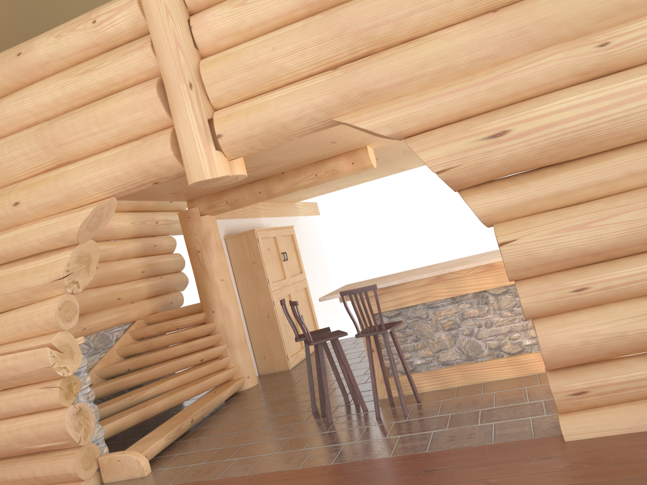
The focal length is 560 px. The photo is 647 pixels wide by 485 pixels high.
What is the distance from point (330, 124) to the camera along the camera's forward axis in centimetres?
465

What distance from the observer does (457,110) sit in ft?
14.0

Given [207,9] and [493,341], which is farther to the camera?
[493,341]

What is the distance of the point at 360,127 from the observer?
4.46 meters

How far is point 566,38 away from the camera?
4.02m

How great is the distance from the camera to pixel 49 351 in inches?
216

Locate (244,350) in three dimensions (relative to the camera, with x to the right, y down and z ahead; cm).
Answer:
(-124, 169, 875)

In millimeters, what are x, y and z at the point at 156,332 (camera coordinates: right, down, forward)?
(-2586, 1393, 8672)

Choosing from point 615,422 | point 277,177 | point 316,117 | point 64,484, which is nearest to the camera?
point 615,422

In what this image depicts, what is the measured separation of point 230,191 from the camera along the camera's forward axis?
8.50 meters

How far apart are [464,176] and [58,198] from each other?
12.4 ft

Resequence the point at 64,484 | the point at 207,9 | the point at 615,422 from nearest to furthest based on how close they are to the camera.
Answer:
1. the point at 615,422
2. the point at 207,9
3. the point at 64,484

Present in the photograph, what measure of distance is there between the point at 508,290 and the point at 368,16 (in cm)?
313

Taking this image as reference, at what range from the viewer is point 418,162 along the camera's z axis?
1140cm

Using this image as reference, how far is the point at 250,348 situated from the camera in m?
9.42

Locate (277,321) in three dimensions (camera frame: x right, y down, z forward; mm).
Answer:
(-769, 1314, 9282)

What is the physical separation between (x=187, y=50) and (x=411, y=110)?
2030mm

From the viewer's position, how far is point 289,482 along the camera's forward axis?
179 inches

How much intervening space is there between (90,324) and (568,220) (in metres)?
6.41

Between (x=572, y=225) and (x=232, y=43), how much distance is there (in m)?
3.17

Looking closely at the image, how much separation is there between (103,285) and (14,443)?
302 cm

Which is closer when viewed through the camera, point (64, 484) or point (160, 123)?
point (160, 123)

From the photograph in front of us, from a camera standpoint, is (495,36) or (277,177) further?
(277,177)
